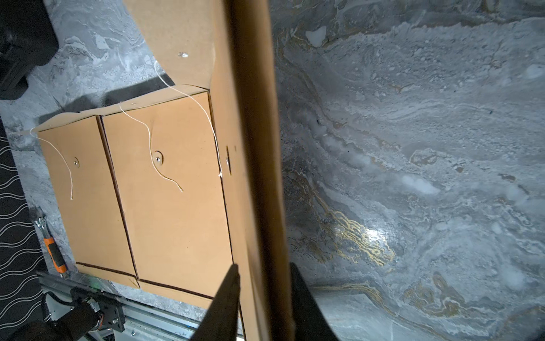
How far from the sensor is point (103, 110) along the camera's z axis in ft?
1.054

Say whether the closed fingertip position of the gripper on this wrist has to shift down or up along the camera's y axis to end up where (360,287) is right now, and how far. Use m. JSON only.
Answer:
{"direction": "down", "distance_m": 0.087}

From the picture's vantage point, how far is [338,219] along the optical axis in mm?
228

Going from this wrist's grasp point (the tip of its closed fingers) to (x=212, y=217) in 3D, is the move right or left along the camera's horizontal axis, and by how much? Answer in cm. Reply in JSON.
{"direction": "left", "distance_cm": 8.1}

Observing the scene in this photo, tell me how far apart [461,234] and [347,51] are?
8.06 inches

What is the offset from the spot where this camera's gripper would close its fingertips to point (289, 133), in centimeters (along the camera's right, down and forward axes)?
(3.0, -8.8, 13.7)

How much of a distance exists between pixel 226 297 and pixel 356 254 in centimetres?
20.6

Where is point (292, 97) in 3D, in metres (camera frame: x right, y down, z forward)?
(0.033, -0.075, 0.223)

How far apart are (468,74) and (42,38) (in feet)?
2.041

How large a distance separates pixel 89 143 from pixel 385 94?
19.73 inches

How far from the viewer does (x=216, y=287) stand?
321 millimetres

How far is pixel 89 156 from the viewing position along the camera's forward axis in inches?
15.14

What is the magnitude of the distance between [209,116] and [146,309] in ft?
1.376

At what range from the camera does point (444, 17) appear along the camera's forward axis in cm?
16.5

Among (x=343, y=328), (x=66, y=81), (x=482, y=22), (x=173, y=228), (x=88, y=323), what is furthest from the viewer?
(x=88, y=323)

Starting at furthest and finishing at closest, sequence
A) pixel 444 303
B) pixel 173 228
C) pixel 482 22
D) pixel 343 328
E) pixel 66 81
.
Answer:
pixel 66 81, pixel 173 228, pixel 343 328, pixel 444 303, pixel 482 22

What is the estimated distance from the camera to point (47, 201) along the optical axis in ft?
1.615

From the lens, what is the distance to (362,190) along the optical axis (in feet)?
0.697

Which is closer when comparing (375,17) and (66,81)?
(375,17)

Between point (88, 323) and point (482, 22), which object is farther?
point (88, 323)

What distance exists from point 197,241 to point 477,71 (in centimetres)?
38.6

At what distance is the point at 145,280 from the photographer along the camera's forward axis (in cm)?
39.0

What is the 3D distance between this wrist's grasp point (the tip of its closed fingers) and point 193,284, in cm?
31.2

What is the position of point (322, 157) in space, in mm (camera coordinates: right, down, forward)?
(68, -11, 223)

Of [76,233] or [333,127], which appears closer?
[333,127]

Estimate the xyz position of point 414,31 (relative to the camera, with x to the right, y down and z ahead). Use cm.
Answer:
(13.8, -11.5, 17.4)

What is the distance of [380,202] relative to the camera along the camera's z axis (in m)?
0.208
